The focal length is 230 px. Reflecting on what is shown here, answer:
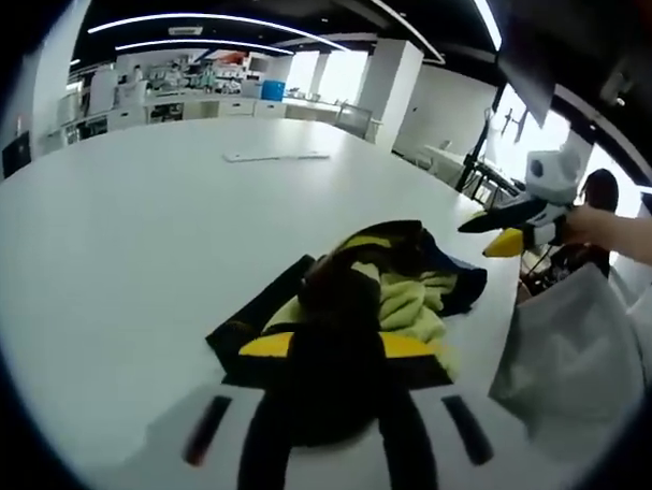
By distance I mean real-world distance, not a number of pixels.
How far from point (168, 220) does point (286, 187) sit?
0.698ft

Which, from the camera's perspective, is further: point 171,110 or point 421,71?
point 421,71

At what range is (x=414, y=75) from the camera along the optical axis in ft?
11.48

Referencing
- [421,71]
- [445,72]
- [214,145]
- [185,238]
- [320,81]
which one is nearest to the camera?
[185,238]

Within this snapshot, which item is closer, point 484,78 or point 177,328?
point 177,328

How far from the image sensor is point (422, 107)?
13.872 feet

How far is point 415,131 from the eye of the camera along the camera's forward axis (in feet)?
14.96

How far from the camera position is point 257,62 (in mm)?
3910

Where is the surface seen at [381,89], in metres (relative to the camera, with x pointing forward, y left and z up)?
(3.629, -1.080, 3.068)

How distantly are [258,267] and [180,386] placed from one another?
0.14 m

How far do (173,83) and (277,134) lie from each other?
18.867 feet

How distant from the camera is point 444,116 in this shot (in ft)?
13.01

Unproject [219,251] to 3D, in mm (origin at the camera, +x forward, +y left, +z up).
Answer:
(232, 118, -8)

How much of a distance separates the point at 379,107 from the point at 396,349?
4.75m

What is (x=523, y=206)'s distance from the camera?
0.21 meters

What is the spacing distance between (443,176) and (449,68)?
12.277 ft

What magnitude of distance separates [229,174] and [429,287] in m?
0.38

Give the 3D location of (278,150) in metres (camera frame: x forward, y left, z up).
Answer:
(0.557, 0.127, 0.248)

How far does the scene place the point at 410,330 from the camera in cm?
15.5

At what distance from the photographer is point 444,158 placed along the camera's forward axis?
2.04 metres

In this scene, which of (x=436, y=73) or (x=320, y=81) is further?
(x=320, y=81)

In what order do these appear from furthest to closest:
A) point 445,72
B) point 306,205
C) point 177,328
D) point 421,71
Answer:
point 421,71, point 445,72, point 306,205, point 177,328

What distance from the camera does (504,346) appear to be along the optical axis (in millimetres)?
207
